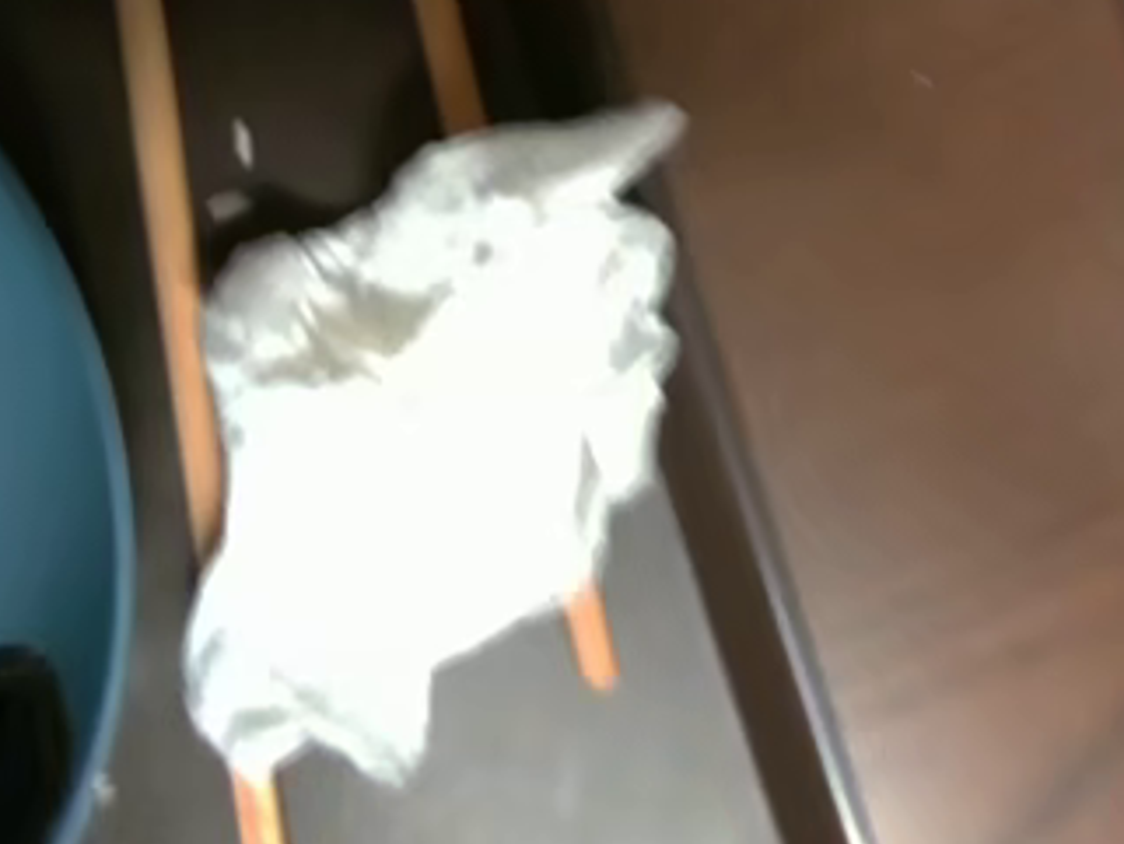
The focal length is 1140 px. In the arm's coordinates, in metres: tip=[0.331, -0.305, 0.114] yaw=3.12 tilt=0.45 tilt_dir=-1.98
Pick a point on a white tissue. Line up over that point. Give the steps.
White tissue: pixel (439, 344)
Where the gripper would land: (503, 483)
Error right in the image ≈ -0.010 m
Error up in the image ≈ 0.023 m
Image right, in the arm's axes = (cos(yaw), sin(yaw)) = (cos(3.12), sin(3.12)) = (-1.000, 0.022)
Image up, in the arm's axes = (-sin(yaw), cos(yaw)) = (-0.022, -1.000)
Move = error right * image right + error up * image up = -0.010 * (-1.000, 0.022) + 0.023 * (-0.022, -1.000) = (0.009, -0.023) m
New position = tip + move = (0.331, -0.305) + (0.009, -0.023) = (0.340, -0.328) m
Distance to move = sqrt(0.009^2 + (-0.023)^2) = 0.025 m
Lined up before moving (within 0.02 m)? 0.025 >= 0.02, so no
